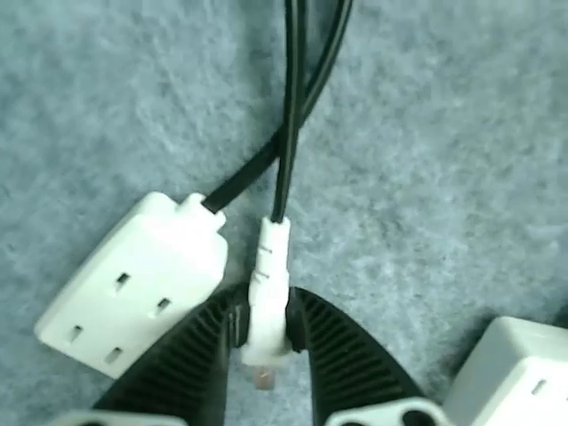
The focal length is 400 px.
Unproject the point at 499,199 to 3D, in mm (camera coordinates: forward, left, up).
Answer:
(117, -64, 4)

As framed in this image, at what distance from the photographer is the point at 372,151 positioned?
0.110 metres

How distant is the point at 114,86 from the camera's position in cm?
10.1

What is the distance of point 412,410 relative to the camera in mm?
73

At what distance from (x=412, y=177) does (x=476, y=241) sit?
31 mm

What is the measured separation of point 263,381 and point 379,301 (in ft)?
0.145

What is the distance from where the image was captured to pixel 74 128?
104mm

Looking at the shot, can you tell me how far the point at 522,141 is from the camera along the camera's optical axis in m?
0.110

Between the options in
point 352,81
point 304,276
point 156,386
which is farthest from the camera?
point 304,276

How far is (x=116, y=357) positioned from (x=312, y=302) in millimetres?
56

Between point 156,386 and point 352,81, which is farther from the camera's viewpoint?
point 352,81

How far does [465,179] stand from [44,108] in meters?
0.114

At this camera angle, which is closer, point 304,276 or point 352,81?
point 352,81

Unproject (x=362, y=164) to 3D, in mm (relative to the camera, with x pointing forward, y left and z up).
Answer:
(111, -22, 14)

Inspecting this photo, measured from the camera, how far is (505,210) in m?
0.119

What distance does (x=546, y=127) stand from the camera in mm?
109

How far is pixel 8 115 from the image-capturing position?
4.04 inches

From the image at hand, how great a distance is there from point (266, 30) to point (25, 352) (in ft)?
0.411

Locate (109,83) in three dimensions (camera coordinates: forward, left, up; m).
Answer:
(0.100, 0.043, 0.032)

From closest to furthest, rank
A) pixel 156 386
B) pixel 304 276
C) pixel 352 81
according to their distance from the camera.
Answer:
pixel 156 386 < pixel 352 81 < pixel 304 276

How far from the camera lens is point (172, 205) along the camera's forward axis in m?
0.106

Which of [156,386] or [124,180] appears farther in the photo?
[124,180]

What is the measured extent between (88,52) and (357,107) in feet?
0.221
